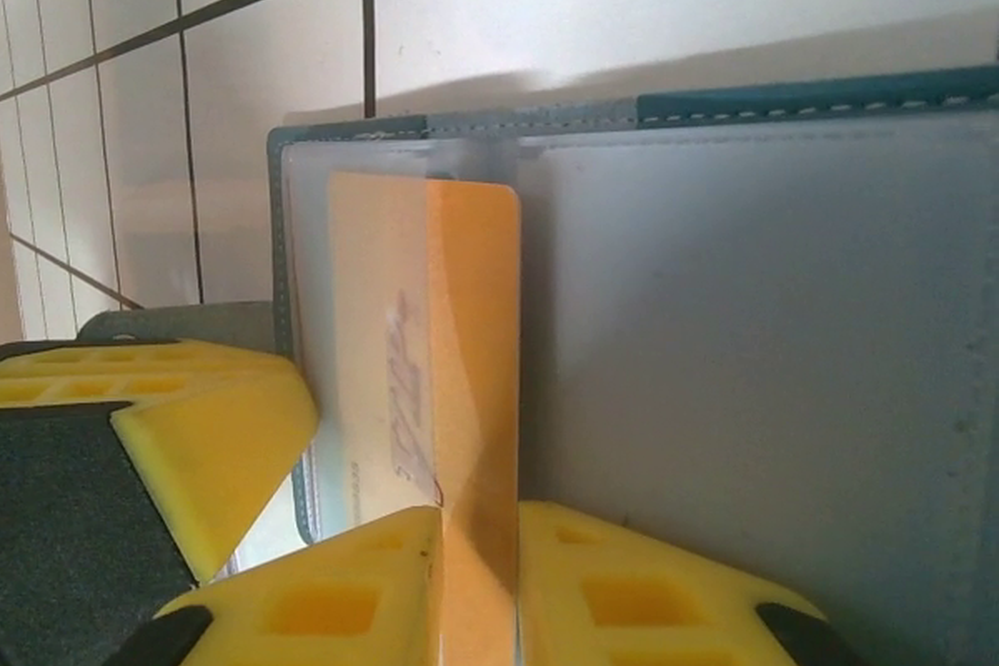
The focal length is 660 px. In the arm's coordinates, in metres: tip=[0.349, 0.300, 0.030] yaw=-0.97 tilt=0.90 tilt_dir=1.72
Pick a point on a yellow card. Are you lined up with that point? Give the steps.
Yellow card: pixel (475, 338)
Going straight down, the gripper lands at: (480, 537)
Gap right in the image ~ 0.001 m
Gap up in the image ~ 0.028 m
Image right, in the arm's axes = (cos(yaw), sin(yaw)) = (cos(-0.97), sin(-0.97)) = (0.565, -0.825)
Image up, in the arm's axes = (-sin(yaw), cos(yaw)) = (0.825, 0.565)
Move = gap right * image right + gap up * image up = 0.001 * (0.565, -0.825) + 0.028 * (0.825, 0.565) = (0.024, 0.015) m
Target = tip + move = (0.349, 0.300) + (0.024, 0.015) = (0.373, 0.315) m
Length of the move = sqrt(0.024**2 + 0.015**2) = 0.028 m
Lined up (within 0.02 m)? 0.028 >= 0.02, so no
